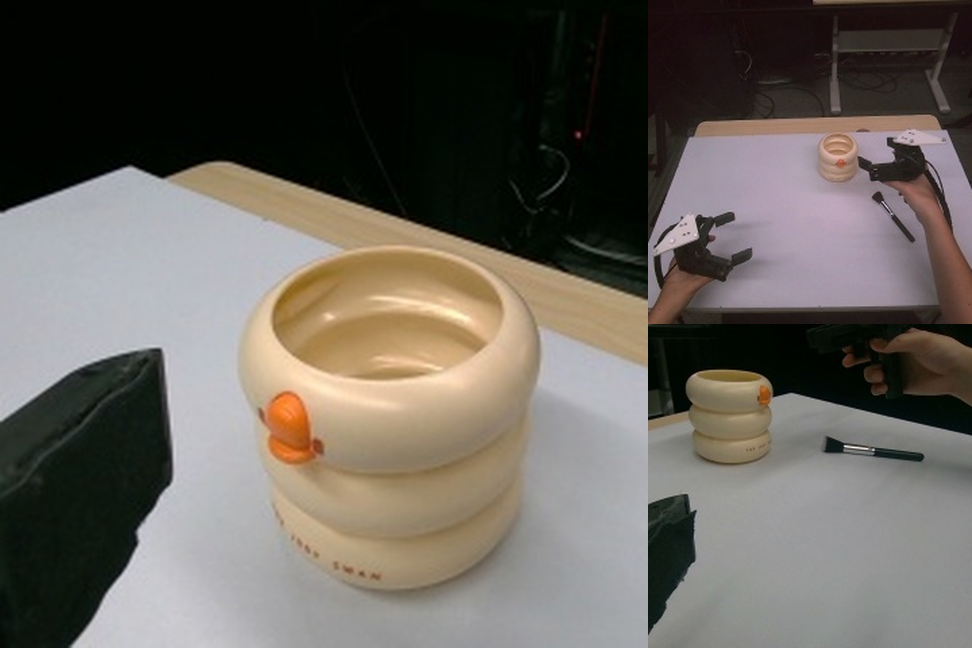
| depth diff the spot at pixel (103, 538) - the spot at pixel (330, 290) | -16.3 centimeters |
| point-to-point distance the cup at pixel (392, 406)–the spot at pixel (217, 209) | 37.6 centimeters |
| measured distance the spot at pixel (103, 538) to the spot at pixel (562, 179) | 159.1 centimeters |
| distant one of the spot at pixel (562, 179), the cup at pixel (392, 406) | The spot at pixel (562, 179) |
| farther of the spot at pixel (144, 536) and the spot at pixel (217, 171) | The spot at pixel (217, 171) |
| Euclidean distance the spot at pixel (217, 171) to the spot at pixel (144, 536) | 45.5 centimeters |
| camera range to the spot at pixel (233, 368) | 33.5 centimeters |
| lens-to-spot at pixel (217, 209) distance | 50.6 centimeters |
